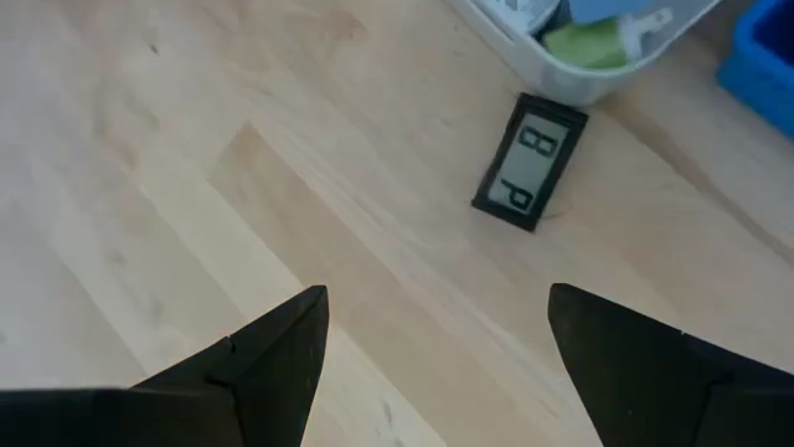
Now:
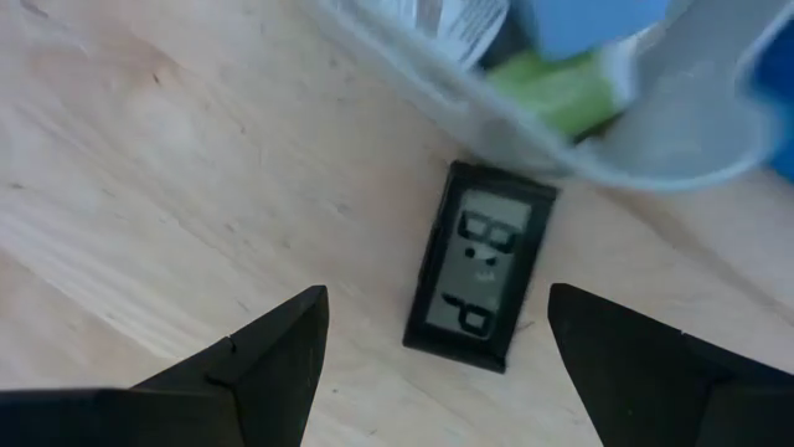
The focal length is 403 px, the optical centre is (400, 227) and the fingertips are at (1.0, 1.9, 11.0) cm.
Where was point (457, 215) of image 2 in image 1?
[519, 128]
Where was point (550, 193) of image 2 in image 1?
[582, 120]
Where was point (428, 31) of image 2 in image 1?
[512, 7]
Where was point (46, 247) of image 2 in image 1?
[275, 129]
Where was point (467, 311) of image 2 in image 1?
[515, 191]
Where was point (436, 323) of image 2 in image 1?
[494, 197]
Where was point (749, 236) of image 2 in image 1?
[737, 168]
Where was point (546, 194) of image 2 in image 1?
[580, 121]
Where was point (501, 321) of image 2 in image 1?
[536, 202]
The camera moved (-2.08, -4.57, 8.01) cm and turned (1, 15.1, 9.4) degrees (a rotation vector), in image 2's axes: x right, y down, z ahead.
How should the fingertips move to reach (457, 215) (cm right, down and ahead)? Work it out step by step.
Match in image 1: (519, 128)
Lens distortion: small
Corrected for the turn = (519, 128) rotated by (-1, -15.1, -9.4) degrees = (393, 130)
Parallax in y = 130 - 215 = -85 px
Pixels from centre = 130 - 227 = -97 px
Depth = (focal length * move down - pixels from centre * move ahead) / parallax = (403 * (-4.57) - (-97) * 8.01) / (-85) = (-1841.71 - (-776.97)) / (-85) = -1064.74 / (-85) = 12.5 cm
Right of the camera = (x - centre x) * depth / focal length = (457 - 400) * 12.5 / 403 = 1.8 cm
Down from the camera = (y - centre y) * depth / focal length = (215 - 227) * 12.5 / 403 = -0.4 cm
From the fingertips = (right, down, depth) - fingertips = (1.8, -0.4, 12.5) - (1.0, 1.9, 11.0) = (0.8, -2.3, 1.5) cm
Is that point where the fingertips would close? no
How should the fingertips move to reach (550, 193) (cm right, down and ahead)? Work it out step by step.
Match in image 1: (582, 120)
Lens distortion: small
Corrected for the turn = (582, 120) rotated by (-1, -15.1, -9.4) degrees = (448, 117)
Parallax in x = 448 - 550 = -102 px
Pixels from centre = 448 - 400 = 48 px
Depth = (focal length * move right - pixels from centre * move ahead) / parallax = (403 * (-2.08) - 48 * 8.01) / (-102) = (-838.24 - 384.48) / (-102) = -1222.72 / (-102) = 12.0 cm
Right of the camera = (x - centre x) * depth / focal length = (550 - 400) * 12.0 / 403 = 4.5 cm
Down from the camera = (y - centre y) * depth / focal length = (193 - 227) * 12.0 / 403 = -1.0 cm
From the fingertips = (right, down, depth) - fingertips = (4.5, -1.0, 12.0) - (1.0, 1.9, 11.0) = (3.5, -2.9, 1.0) cm
Is that point where the fingertips would close? no
